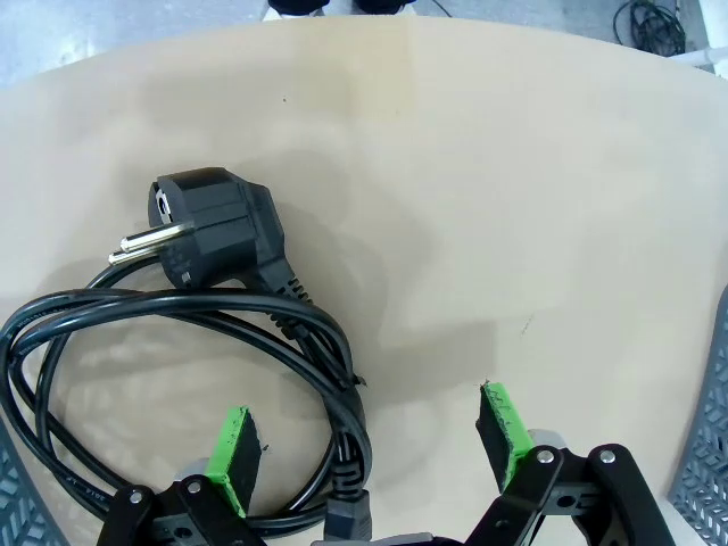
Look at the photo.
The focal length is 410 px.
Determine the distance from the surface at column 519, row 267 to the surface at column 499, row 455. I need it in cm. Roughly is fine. 9 cm
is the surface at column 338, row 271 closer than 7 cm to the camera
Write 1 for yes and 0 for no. 0
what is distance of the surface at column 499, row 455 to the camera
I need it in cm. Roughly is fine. 11 cm
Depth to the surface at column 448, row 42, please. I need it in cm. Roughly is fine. 14 cm
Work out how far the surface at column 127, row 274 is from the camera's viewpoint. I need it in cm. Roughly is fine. 13 cm
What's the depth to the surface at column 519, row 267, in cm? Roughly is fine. 17 cm
